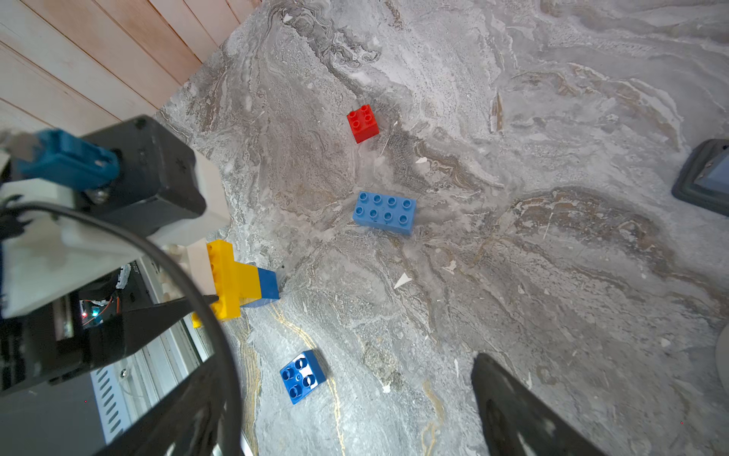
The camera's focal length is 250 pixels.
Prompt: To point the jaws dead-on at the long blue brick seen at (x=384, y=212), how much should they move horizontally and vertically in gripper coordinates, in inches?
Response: Right: 1.3 inches, then down: 0.9 inches.

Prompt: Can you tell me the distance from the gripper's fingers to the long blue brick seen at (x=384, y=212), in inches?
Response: 7.6 inches.

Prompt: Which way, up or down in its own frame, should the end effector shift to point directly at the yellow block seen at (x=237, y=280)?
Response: Down.

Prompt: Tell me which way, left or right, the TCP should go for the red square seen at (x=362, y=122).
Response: Right.

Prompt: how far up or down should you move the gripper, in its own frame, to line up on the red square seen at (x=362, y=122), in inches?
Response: Up: 2.1 inches.

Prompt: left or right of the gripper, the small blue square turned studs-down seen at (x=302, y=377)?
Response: Left.

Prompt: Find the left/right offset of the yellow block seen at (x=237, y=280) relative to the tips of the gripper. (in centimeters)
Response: Left: 10.6 centimeters.

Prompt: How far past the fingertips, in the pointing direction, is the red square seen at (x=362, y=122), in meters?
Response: 0.282 meters.

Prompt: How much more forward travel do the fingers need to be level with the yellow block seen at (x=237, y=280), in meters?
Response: 0.125 meters.

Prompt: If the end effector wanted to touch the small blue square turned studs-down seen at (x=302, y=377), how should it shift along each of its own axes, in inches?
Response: Left: 1.9 inches, then down: 5.9 inches, then forward: 3.9 inches.

